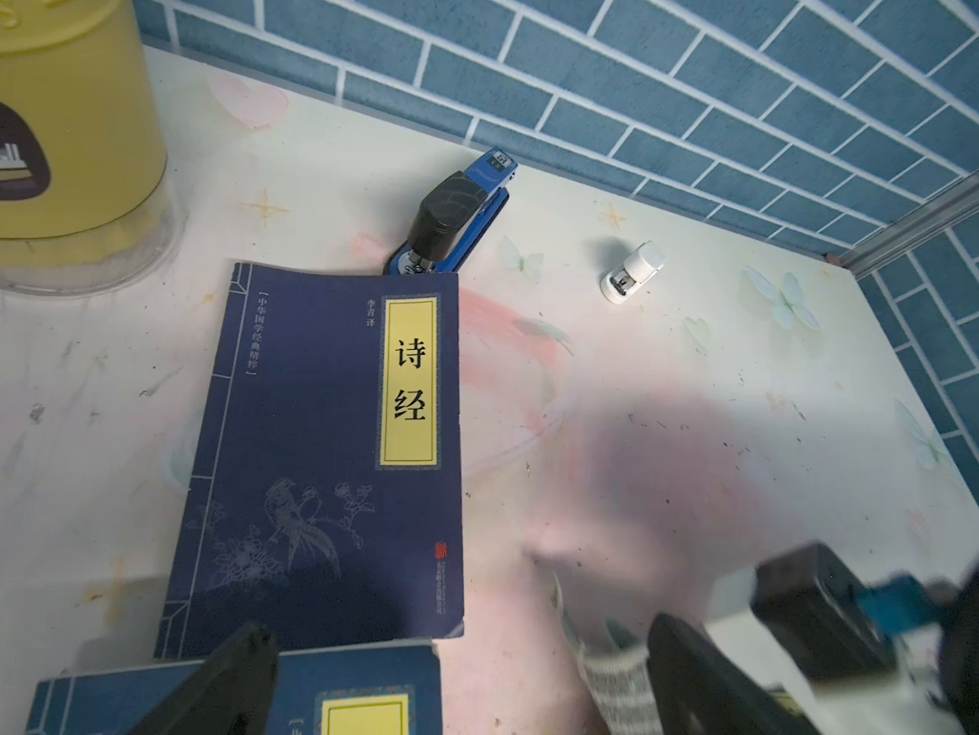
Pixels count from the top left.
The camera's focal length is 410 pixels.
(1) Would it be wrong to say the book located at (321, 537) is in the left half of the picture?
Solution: no
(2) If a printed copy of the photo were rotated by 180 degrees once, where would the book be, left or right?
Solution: right
